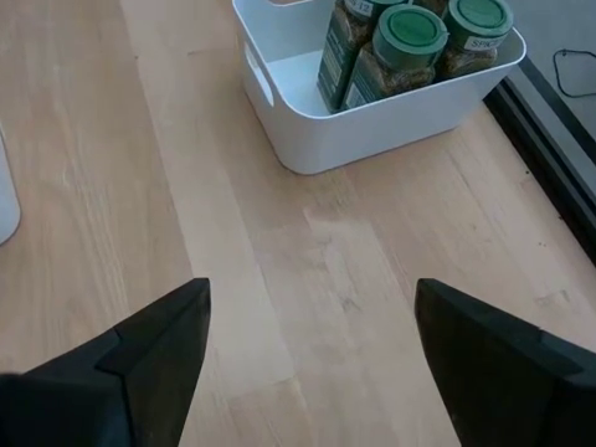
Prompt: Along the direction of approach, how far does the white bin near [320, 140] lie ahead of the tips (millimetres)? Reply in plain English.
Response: I'd say 185 mm.

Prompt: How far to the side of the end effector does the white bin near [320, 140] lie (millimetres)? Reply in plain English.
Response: Just about 20 mm right.

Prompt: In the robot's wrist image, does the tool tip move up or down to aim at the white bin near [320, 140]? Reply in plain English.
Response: Direction: up.

